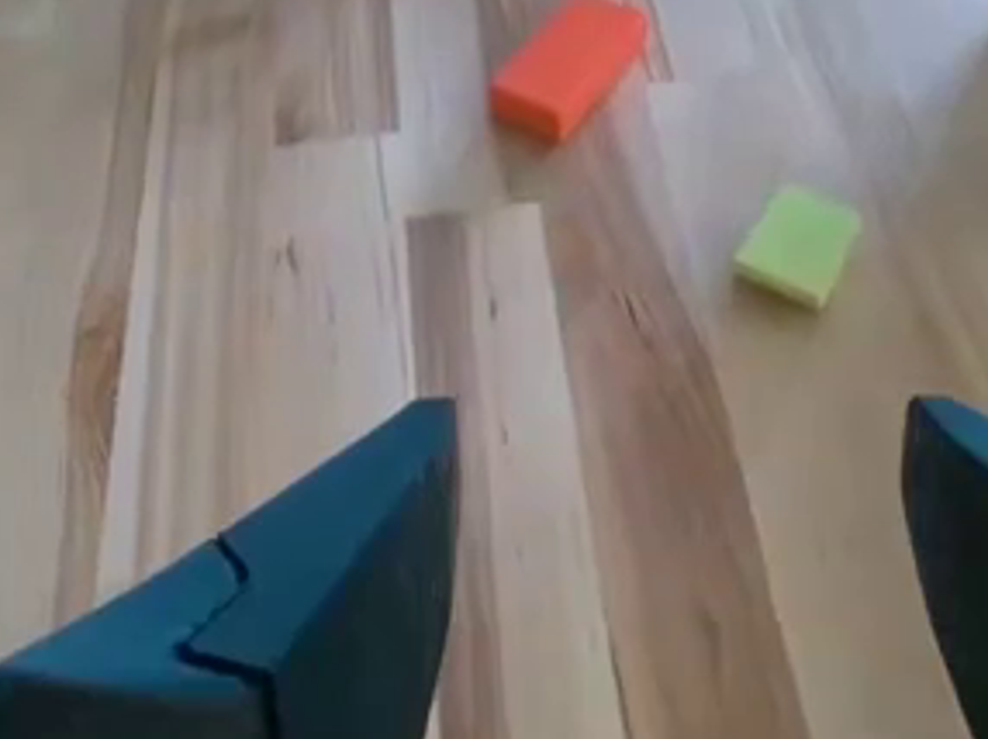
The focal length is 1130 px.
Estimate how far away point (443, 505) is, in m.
0.094
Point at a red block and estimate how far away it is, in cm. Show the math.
Location: (571, 63)
Endpoints: (537, 35), (603, 96)
Size in pixels = √((603 − 537)² + (96 − 35)²) = 90 px
True size ≈ 3.4 cm
Distance = focal length × true size / size in pixels = 1130 × 3.4 / 90 = 42.7 cm
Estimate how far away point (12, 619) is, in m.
0.292
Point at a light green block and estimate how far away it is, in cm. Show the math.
Location: (792, 253)
Endpoints: (756, 222), (840, 264)
Size in pixels = √((840 − 756)² + (264 − 222)²) = 94 px
True size ≈ 2.8 cm
Distance = focal length × true size / size in pixels = 1130 × 2.8 / 94 = 33.7 cm
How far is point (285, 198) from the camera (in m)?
0.380
